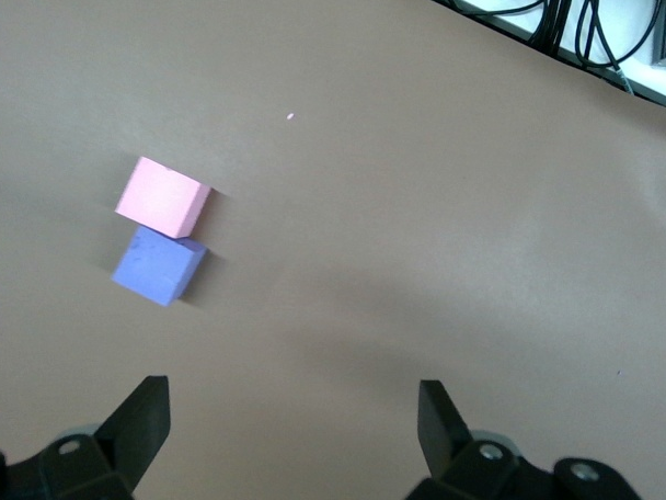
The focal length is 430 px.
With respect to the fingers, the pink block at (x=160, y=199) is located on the left.
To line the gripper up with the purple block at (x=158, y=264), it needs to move 15 centimeters to the left.
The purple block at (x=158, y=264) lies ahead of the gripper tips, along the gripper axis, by 25 centimeters.
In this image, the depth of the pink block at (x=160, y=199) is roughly 41 centimeters.
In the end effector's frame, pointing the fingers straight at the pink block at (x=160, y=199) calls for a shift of 15 centimeters to the left and 8 centimeters up.
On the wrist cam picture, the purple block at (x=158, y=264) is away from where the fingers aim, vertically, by 2 centimeters up.
